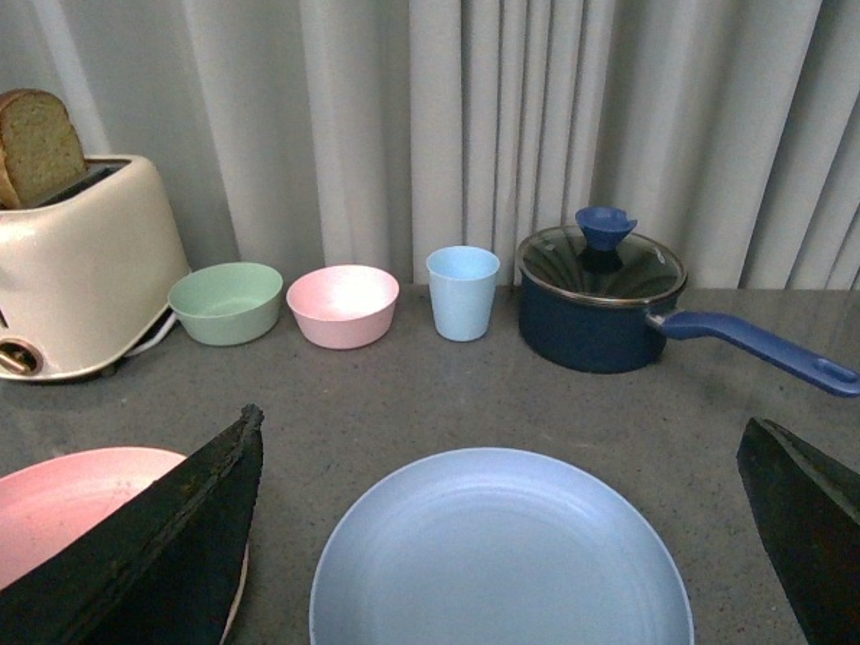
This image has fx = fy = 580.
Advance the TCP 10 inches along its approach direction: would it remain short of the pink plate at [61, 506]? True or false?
False.
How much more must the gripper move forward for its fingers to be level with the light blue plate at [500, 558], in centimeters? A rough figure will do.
17 centimeters forward.
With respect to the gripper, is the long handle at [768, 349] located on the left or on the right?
right
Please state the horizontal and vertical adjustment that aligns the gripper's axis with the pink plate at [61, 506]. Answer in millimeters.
It's 281 millimeters left and 253 millimeters down.
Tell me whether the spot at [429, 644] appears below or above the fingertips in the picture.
The spot at [429, 644] appears below the fingertips in the picture.
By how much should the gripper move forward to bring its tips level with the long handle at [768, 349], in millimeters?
The long handle at [768, 349] is 293 millimeters ahead.
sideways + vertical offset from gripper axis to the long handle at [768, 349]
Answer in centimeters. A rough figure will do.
Go 24 centimeters right and 18 centimeters down.
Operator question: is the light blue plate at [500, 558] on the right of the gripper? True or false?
True.
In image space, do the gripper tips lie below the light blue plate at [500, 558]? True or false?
False.
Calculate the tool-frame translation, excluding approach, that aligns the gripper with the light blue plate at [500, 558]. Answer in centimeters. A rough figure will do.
You'd move 3 centimeters right and 27 centimeters down.
